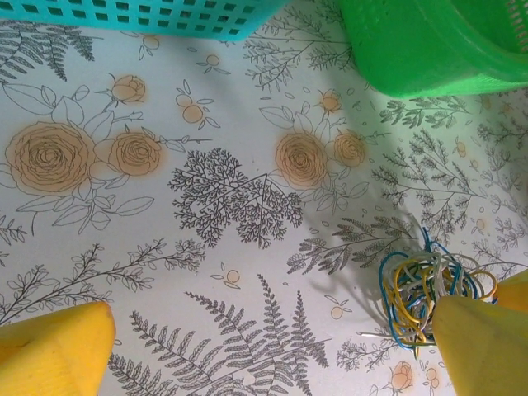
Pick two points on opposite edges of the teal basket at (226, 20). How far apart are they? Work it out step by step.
True size: about 13.2 cm
Edge pixels: (22, 20), (266, 20)
Size in the image = 266 - 22 = 244 px
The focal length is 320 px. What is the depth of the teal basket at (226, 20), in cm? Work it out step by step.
Distance = focal length * true size / size in the image = 320 * 13.2 / 244 = 17.3 cm
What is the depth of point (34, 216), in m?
0.159
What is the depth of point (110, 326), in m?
0.094
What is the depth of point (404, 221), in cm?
24.3
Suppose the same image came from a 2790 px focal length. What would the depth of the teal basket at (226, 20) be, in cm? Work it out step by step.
Distance = focal length * true size / size in the image = 2790 * 13.2 / 244 = 150.9 cm
